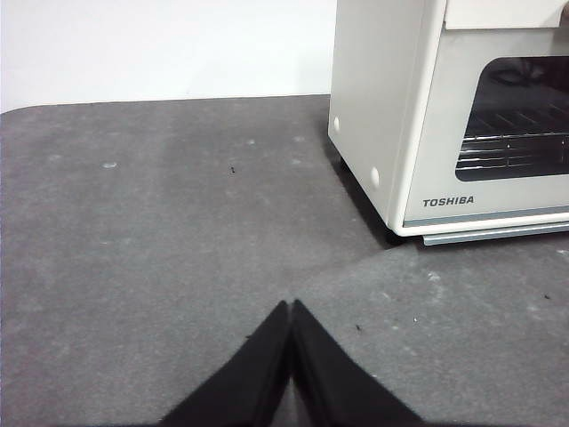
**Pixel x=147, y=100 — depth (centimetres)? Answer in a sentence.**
The depth is 66.9 cm.

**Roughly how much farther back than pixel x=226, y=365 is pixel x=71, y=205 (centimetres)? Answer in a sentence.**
Pixel x=71, y=205 is farther by 30.9 cm.

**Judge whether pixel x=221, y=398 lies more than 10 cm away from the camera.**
No

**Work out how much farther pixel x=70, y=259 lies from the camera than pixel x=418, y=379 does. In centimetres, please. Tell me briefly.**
Around 8.7 cm, I think.

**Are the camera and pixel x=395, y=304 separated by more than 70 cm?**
No

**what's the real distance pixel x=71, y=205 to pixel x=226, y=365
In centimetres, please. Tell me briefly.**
Around 37.0 cm, point to point.

